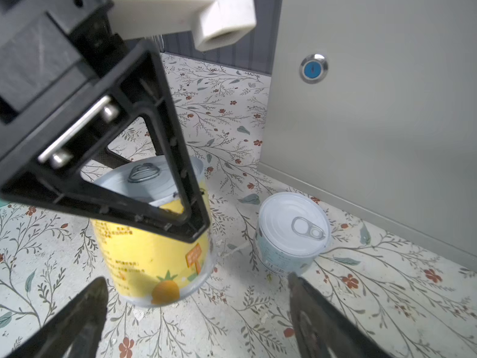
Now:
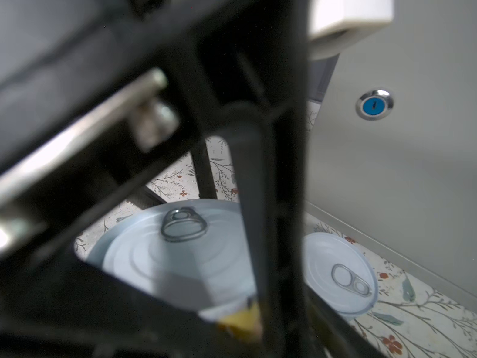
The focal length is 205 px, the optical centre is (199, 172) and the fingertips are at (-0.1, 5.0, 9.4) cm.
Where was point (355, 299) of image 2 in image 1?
[311, 244]
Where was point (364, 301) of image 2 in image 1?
[318, 244]
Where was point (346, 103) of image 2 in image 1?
[291, 70]
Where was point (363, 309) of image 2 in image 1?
[316, 251]
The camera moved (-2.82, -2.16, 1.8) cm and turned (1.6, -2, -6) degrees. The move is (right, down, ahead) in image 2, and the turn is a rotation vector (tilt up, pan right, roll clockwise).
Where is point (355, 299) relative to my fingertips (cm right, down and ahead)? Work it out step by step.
Match in image 1: (311, 244)
Lens distortion: small
With the camera's turn undone = (311, 244) rotated by (-1.6, 2, 6) degrees = (313, 264)
Shift in x = 313 − 355 = -42 px
Pixels from centre = 313 − 199 = 114 px
Depth = (focal length × move right − pixels from centre × move ahead) ÷ shift = (205 × (-2.82) − 114 × 1.8) ÷ (-42) = (-578.1 − 205.2) ÷ (-42) = -783.3 ÷ (-42) = 18.6 cm
Right of the camera ≈ 14.2 cm
Down from the camera ≈ 10.9 cm
Offset = (right, down, depth) − fingertips = (14.2, 10.9, 18.6) − (-0.1, 5.0, 9.4) = (14.3, 5.9, 9.2) cm
Between the fingers? no
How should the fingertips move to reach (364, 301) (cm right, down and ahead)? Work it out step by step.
Match in image 1: (318, 244)
Lens distortion: small
With the camera's turn undone = (318, 244) rotated by (-1.6, 2, 6) degrees = (320, 265)
Shift in x = 320 − 364 = -44 px
Pixels from centre = 320 − 199 = 121 px
Depth = (focal length × move right − pixels from centre × move ahead) ÷ shift = (205 × (-2.82) − 121 × 1.8) ÷ (-44) = (-578.1 − 217.8) ÷ (-44) = -795.9 ÷ (-44) = 18.1 cm
Right of the camera ≈ 14.6 cm
Down from the camera ≈ 10.8 cm
Offset = (right, down, depth) − fingertips = (14.6, 10.8, 18.1) − (-0.1, 5.0, 9.4) = (14.7, 5.8, 8.7) cm
Between the fingers? no
